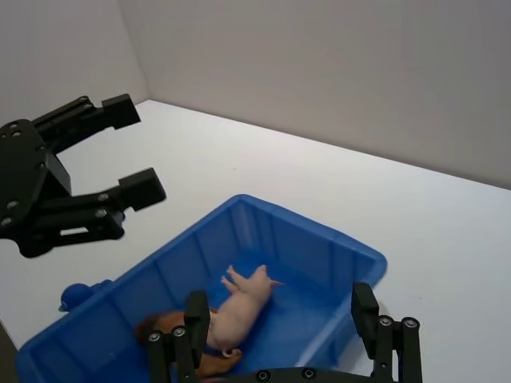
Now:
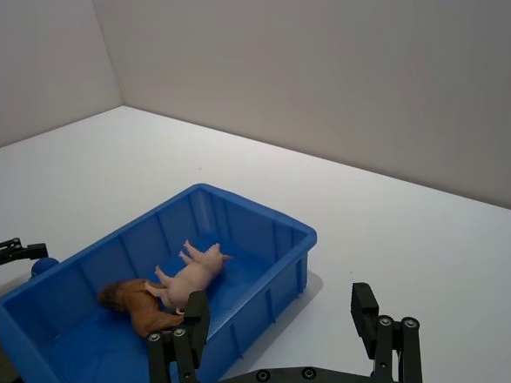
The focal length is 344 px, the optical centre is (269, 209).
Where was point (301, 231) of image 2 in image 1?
[367, 257]
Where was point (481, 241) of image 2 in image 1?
out of view
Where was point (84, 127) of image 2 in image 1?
hidden
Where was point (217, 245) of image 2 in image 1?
[263, 268]
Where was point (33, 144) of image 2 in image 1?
hidden
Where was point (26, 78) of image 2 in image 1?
[52, 78]
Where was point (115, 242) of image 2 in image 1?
[149, 270]
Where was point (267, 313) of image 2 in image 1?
[330, 358]
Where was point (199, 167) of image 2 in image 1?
[235, 168]
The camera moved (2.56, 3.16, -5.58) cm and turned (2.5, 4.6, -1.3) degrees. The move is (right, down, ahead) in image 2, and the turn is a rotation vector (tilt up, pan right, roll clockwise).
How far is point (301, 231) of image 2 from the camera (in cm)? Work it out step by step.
Match in image 1: (367, 257)
Lens distortion: small
Corrected for the turn = (367, 257) rotated by (-2.5, -4.6, 1.3) degrees = (337, 273)
Parallax in y = 273 - 231 = 42 px
Pixels from centre = 273 - 209 = 64 px
Depth = (focal length * move down - pixels from centre * move ahead) / parallax = (344 * 3.16 - 64 * (-5.58)) / 42 = (1087.04 - (-357.12)) / 42 = 1444.16 / 42 = 34.4 cm
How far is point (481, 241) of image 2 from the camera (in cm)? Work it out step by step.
Match in image 1: out of view, so can't triangulate
Estimated depth ≈ 41.0 cm
